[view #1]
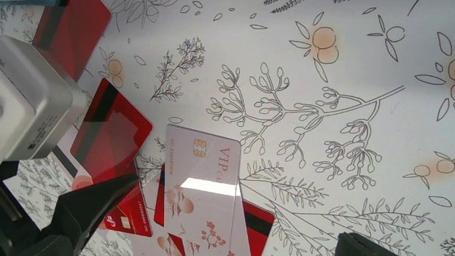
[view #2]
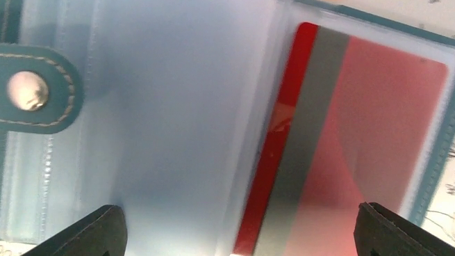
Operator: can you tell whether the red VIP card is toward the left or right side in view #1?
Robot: left
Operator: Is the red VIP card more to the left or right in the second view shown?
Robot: right
